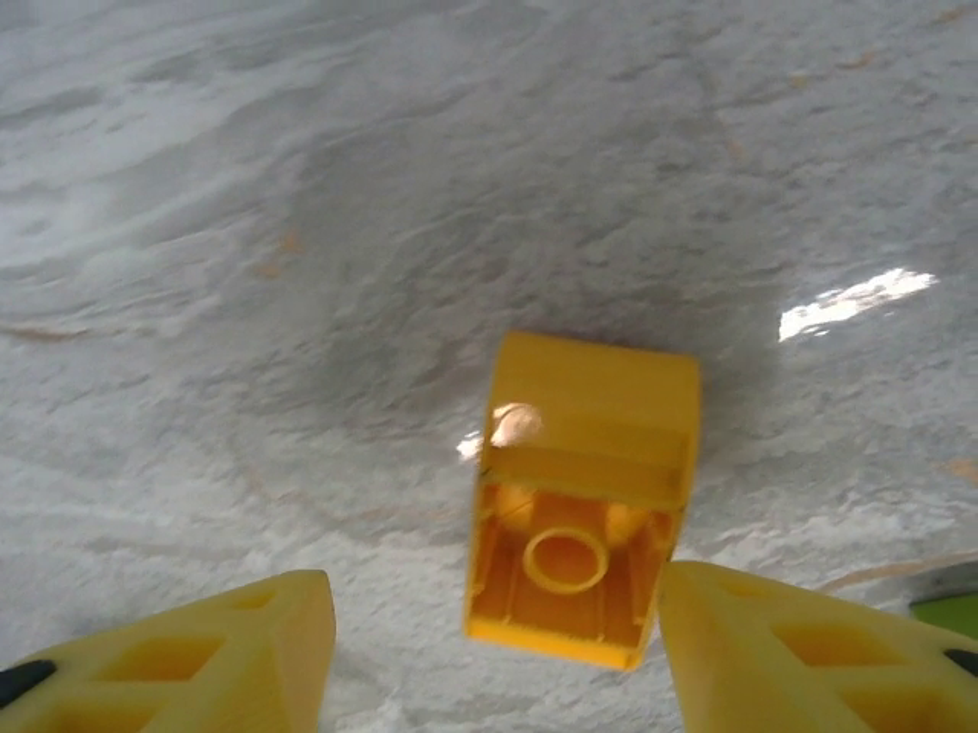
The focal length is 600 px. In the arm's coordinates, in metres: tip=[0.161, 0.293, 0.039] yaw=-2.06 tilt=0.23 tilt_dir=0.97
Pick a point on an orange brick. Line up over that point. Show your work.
Orange brick: pixel (581, 489)
Where the gripper would land: (511, 546)
Gap right in the picture ≈ 0.012 m
Gap up in the picture ≈ 0.018 m
Picture right, in the arm's axes = (cos(yaw), sin(yaw)) = (cos(-2.06), sin(-2.06)) = (-0.470, -0.883)
Picture up, in the arm's axes = (-sin(yaw), cos(yaw)) = (0.883, -0.470)
Move = gap right × picture right + gap up × picture up = 0.012 × (-0.470, -0.883) + 0.018 × (0.883, -0.470) = (0.010, -0.019) m
Target = tip + move = (0.161, 0.293) + (0.010, -0.019) = (0.171, 0.274) m
Distance to move = √(0.010² + (-0.019)²) = 0.021 m
Already lined up (within 0.02 m)? 0.021 ≥ 0.02, so no
